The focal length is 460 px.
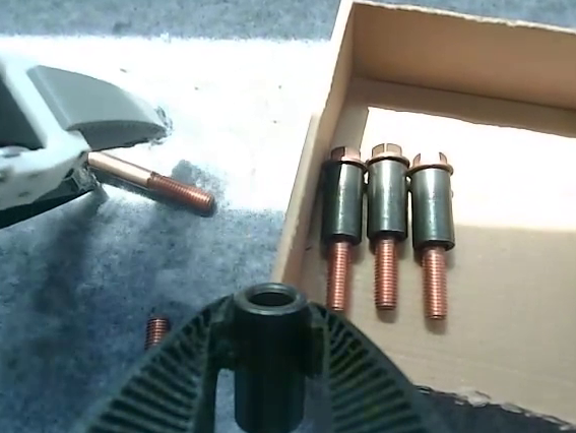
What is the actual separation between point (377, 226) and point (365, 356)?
103 millimetres

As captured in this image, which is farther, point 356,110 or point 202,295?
point 356,110

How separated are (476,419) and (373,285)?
0.219 feet

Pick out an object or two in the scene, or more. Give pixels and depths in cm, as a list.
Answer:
- cardboard box (444,42): 21.1 cm

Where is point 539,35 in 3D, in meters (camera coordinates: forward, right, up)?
(0.197, 0.108, 0.078)

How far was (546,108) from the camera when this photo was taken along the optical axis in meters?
0.234

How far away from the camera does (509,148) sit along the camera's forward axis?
227 millimetres

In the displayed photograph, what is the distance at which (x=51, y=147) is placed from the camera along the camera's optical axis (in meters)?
0.147

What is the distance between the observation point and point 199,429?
0.275ft

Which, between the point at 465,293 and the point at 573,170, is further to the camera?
the point at 573,170

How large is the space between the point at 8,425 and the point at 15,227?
0.089 meters

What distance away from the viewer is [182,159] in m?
0.234

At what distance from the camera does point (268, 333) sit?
109 millimetres

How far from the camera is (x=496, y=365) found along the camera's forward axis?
18.9 centimetres

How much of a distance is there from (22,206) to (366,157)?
0.152m

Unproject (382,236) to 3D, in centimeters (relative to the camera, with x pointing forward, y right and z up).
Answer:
(20.1, 4.2, -0.9)

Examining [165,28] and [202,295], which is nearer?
[202,295]

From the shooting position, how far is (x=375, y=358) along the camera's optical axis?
99mm
